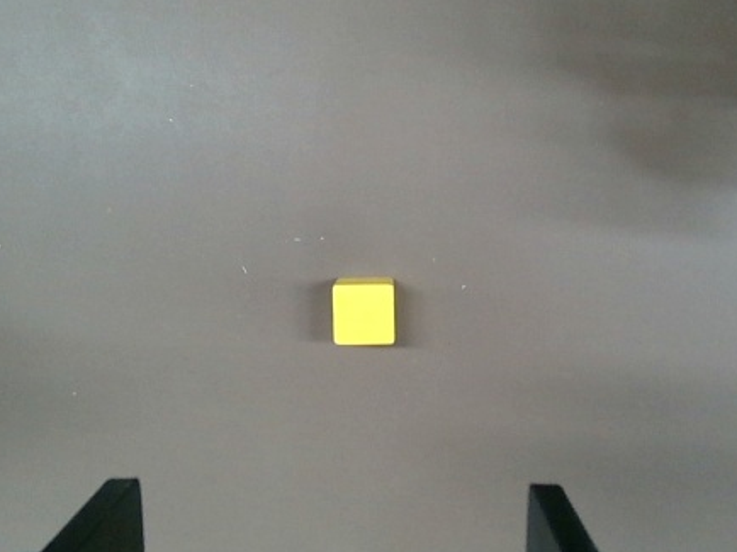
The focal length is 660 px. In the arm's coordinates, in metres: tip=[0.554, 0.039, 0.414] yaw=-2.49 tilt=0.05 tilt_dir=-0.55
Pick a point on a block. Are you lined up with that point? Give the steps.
Block: at (365, 311)
Going straight down, the gripper lands at: (375, 303)
Error right in the picture ≈ -0.009 m
Error up in the picture ≈ -0.007 m
Picture right, in the arm's axes = (cos(yaw), sin(yaw)) = (cos(-2.49), sin(-2.49)) = (-0.795, -0.606)
Picture up, in the arm's axes = (-sin(yaw), cos(yaw)) = (0.606, -0.795)
Move = error right × picture right + error up × picture up = -0.009 × (-0.795, -0.606) + (-0.007) × (0.606, -0.795) = (0.003, 0.011) m
New position = tip + move = (0.554, 0.039) + (0.003, 0.011) = (0.557, 0.050) m
Length of the move = √(0.003² + 0.011²) = 0.011 m
Lined up (within 0.02 m)? 0.011 < 0.02, so yes
